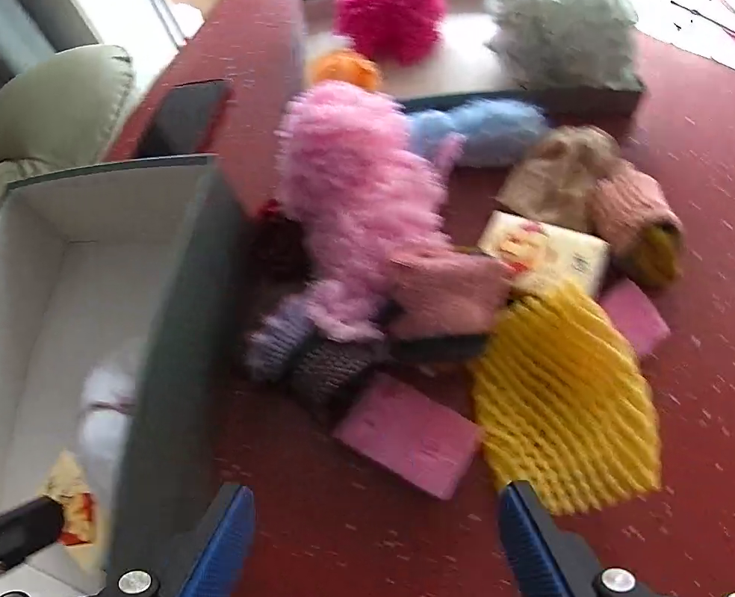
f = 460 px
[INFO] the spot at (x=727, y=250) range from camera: 282 mm
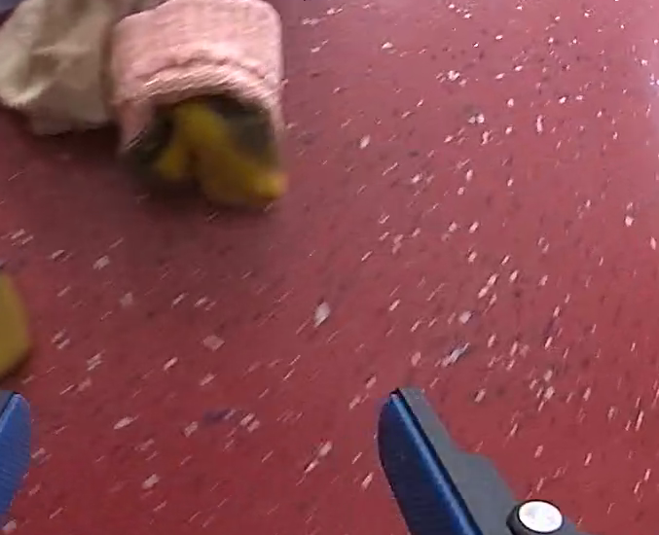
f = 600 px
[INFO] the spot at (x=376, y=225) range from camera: 234 mm
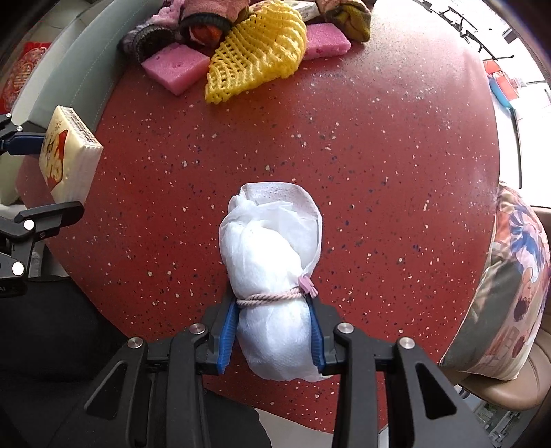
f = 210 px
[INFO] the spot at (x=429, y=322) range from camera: 148 mm
